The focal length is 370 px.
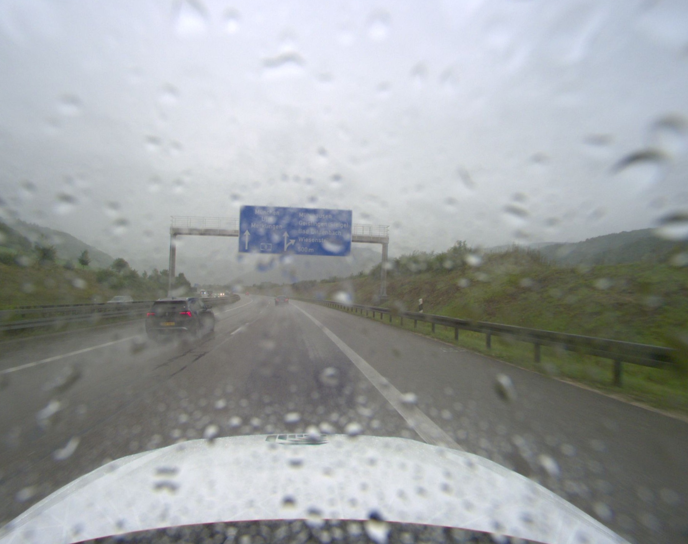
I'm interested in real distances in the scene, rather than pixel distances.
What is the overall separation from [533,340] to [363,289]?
28.5 metres

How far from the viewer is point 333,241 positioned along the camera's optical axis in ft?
120

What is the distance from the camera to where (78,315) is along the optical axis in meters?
18.4

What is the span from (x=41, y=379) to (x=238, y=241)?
1175 inches

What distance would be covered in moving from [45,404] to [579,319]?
47.6 ft

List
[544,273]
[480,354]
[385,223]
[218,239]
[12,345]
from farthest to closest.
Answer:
[385,223], [218,239], [544,273], [12,345], [480,354]

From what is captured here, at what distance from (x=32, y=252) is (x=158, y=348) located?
71.0 meters

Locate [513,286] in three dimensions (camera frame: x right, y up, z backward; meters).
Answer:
(8.35, -0.80, -20.34)

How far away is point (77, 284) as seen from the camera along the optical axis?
204 ft

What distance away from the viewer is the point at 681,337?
9.69 metres

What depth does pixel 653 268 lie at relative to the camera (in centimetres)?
1376

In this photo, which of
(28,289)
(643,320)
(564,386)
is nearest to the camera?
(564,386)

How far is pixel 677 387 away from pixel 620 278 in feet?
26.2

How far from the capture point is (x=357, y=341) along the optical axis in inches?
1435

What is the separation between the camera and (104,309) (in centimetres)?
1986

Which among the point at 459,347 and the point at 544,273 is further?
the point at 544,273

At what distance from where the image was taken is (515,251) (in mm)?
29333

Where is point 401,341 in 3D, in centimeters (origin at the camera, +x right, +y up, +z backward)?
(167, -213, -1173)

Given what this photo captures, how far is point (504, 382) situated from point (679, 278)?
9.28 m

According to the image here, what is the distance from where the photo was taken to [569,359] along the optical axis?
8562mm

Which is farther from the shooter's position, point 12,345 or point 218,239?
point 218,239

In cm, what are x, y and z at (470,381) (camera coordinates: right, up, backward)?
(208, -183, -657)

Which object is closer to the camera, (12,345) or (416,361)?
(416,361)
